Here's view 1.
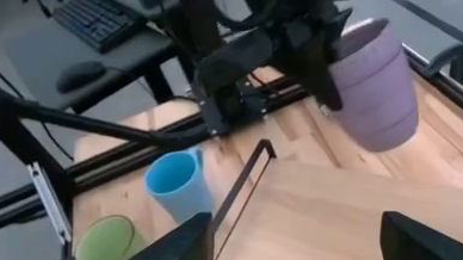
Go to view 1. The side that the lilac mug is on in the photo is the right.
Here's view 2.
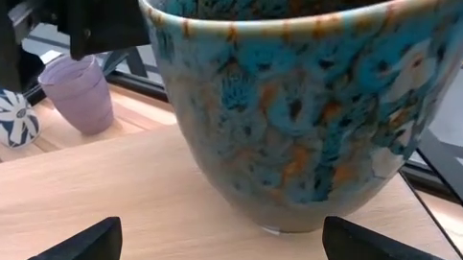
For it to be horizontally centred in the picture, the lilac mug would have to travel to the right.
